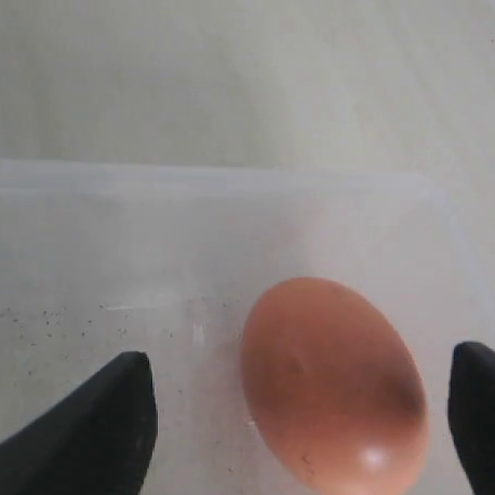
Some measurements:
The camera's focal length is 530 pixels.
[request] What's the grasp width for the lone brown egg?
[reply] Around 4.2 cm, I'd say.
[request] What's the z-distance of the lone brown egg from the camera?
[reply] About 11.8 cm from the camera.
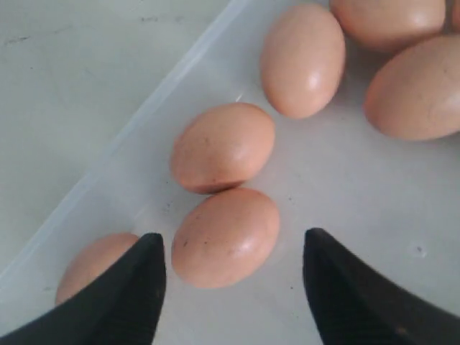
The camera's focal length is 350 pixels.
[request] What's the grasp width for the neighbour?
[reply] Around 5.5 cm, I'd say.
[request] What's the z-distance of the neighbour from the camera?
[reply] About 16.4 cm from the camera.
